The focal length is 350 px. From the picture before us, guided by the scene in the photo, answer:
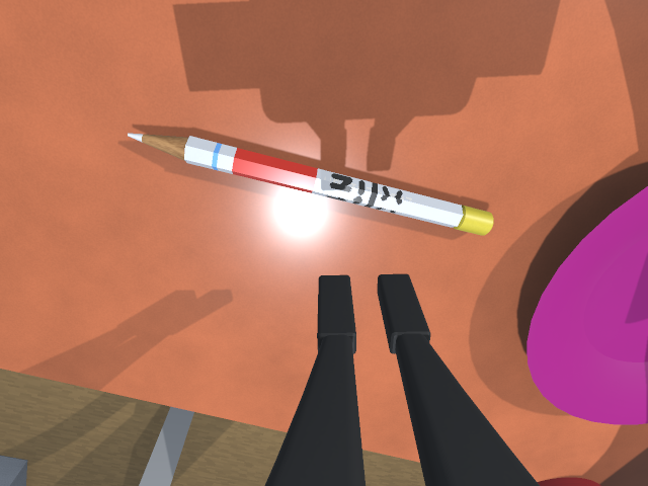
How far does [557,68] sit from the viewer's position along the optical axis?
0.13 m

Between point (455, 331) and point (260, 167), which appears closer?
point (260, 167)

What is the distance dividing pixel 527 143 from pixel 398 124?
53 mm

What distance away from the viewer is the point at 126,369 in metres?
0.18

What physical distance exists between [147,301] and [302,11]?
0.14 m

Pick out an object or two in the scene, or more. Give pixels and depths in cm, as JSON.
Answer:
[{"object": "pencil", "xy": [320, 182], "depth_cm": 13.2}]

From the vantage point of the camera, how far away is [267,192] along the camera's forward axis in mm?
143

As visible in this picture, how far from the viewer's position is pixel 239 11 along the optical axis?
11.4 cm

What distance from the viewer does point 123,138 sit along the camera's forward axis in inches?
5.16

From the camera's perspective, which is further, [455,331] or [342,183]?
[455,331]

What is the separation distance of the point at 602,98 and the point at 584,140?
15 millimetres

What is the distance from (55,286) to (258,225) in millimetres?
100

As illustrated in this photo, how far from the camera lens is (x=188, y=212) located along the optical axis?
14.6 cm

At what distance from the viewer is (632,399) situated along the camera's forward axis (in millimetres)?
193

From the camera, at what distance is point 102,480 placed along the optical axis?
1663mm

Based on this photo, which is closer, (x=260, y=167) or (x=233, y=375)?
(x=260, y=167)

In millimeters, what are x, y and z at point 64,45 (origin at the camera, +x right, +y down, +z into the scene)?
(-87, -67, 117)

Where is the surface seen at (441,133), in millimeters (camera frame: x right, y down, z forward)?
(46, -43, 135)
